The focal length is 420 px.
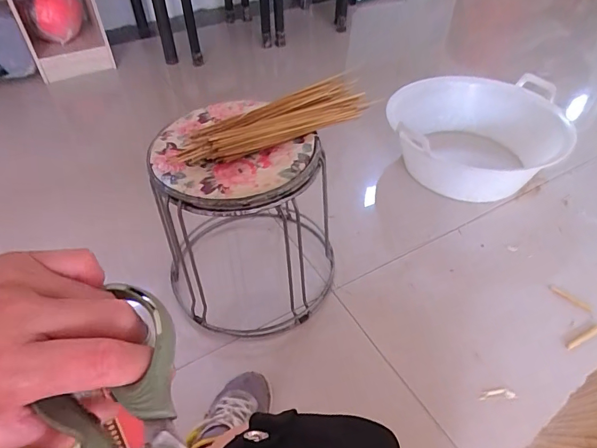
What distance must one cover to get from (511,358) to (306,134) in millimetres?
563

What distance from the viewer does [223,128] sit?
70.2 cm

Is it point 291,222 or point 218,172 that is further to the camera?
point 291,222

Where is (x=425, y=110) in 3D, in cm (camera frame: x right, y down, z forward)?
(40.0, -36.0, 132.4)

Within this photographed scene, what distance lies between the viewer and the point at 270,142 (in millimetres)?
709

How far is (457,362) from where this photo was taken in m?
0.785

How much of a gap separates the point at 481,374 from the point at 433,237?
36.6 cm

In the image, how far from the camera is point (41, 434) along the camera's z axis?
0.198 metres

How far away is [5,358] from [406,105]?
1.310m

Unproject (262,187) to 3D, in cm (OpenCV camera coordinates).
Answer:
(-5.6, -5.6, 65.1)

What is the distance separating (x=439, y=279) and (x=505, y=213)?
325 millimetres

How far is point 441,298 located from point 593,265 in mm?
384

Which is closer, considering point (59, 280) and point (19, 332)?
point (19, 332)

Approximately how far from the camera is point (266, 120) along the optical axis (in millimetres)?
733

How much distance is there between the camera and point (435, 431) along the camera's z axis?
71.2 centimetres

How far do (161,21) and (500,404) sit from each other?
171.7cm

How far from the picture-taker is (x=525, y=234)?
1.037m

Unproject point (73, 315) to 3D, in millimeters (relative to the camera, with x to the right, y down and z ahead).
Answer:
(-102, 42, 194)

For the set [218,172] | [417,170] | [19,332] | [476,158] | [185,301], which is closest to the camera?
[19,332]

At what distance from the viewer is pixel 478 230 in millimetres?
1052

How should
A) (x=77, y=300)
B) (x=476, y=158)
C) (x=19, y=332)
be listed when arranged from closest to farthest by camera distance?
(x=19, y=332)
(x=77, y=300)
(x=476, y=158)

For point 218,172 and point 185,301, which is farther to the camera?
point 185,301

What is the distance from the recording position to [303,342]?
33.24 inches
